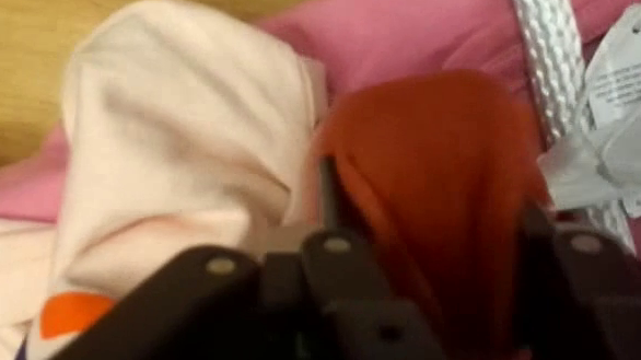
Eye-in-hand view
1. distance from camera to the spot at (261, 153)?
19.3 centimeters
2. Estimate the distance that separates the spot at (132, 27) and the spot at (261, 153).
4.6 centimeters
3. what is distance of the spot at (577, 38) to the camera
20.7 centimeters
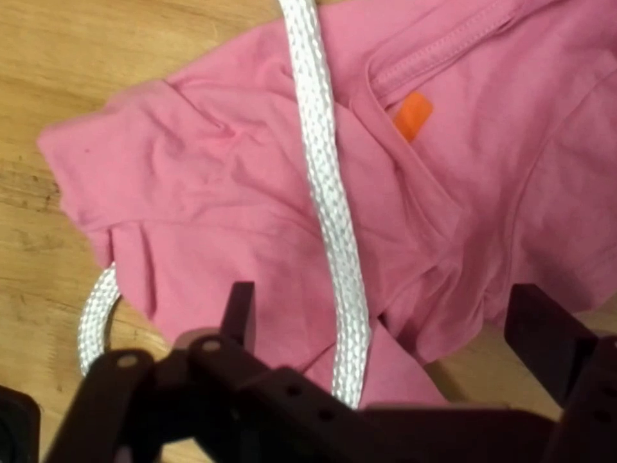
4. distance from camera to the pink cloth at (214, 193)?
19.6 centimeters
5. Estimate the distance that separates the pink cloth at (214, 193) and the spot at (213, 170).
1.0 centimeters
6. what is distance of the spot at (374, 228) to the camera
20.3 centimeters
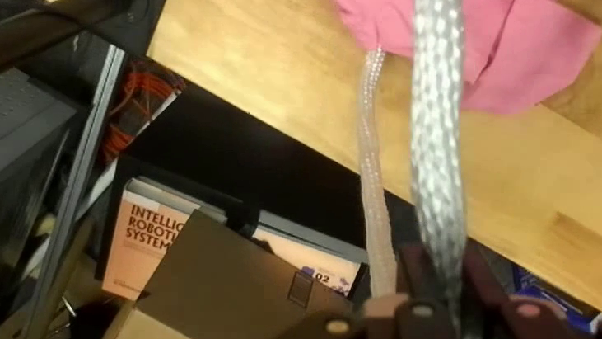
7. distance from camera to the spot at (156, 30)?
56.7 centimeters
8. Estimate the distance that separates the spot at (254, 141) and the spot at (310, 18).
71.9 centimeters
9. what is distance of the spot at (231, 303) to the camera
91.5 centimeters
